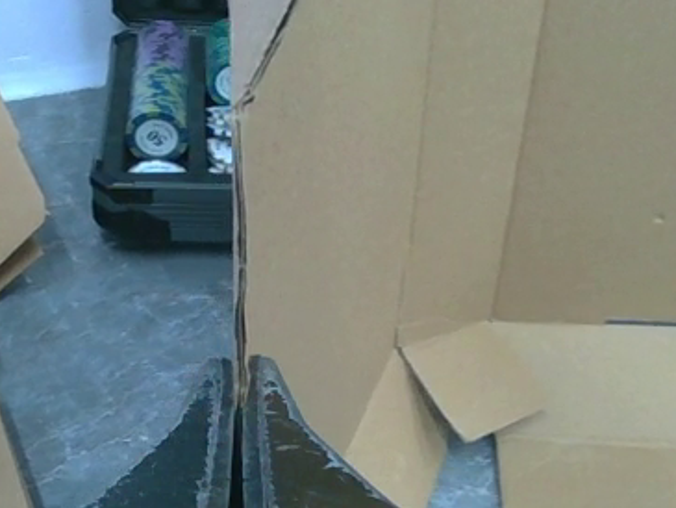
Input: Between the spot at (426, 152) and the spot at (180, 97), how much farther out is the latter? Use centimetres. A rough figure will do.
Output: Roughly 17 cm
Input: farther from camera: the spot at (534, 419) or the spot at (315, 481)?
Output: The spot at (534, 419)
Input: Is the spot at (75, 306) or is the spot at (443, 154) the farther one from the camera?
Output: The spot at (75, 306)
Input: Tell me how far into the scene the spot at (419, 421) sits, measured from the camera. Use centimetres. A rough figure will do.
Output: Roughly 41 cm
Input: Determine the distance from the spot at (534, 419) to the spot at (75, 306). Use centimetres. A rough figure will do.
Output: Roughly 26 cm
Input: Say how far the spot at (419, 421) is from the spot at (180, 97). Use centimetres. A rough figure will do.
Output: Roughly 26 cm
Input: distance the spot at (315, 481) and the spot at (443, 154)
Use centimetres. A rough figure will do.
Output: Roughly 28 cm
